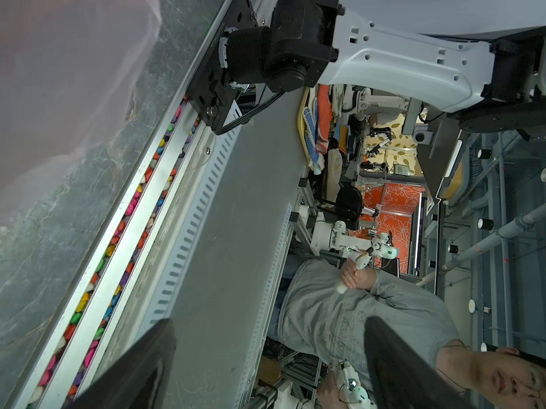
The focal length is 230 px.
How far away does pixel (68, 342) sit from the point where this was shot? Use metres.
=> 0.194m
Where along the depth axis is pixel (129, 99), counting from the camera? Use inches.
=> 8.2in
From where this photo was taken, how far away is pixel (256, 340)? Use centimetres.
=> 60.3cm
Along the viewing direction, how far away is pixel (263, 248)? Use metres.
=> 0.553m
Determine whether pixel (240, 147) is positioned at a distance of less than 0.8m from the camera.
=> yes
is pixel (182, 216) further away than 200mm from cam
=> yes
